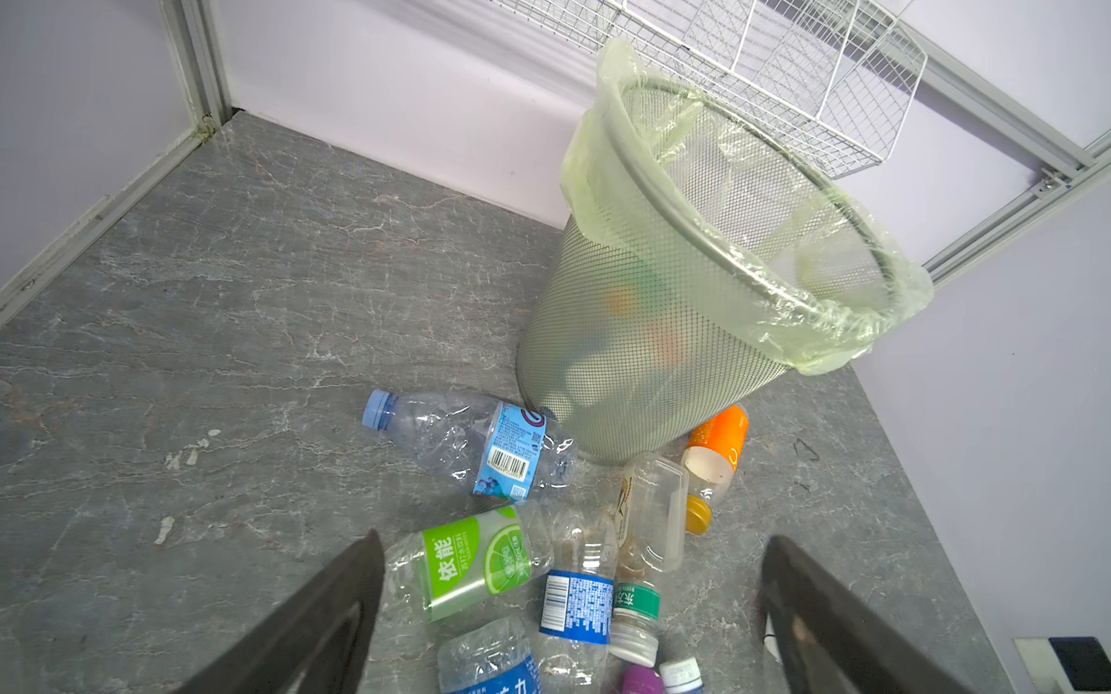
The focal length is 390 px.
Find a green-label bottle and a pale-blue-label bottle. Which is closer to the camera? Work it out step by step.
Green-label bottle: pixel (468, 564), depth: about 28.7 cm
Pale-blue-label bottle: pixel (475, 447), depth: about 34.7 cm
Comparison: 28.7 < 34.7
Closer to the camera: green-label bottle
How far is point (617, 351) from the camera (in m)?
0.316
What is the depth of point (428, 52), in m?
0.496
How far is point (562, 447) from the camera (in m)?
0.375
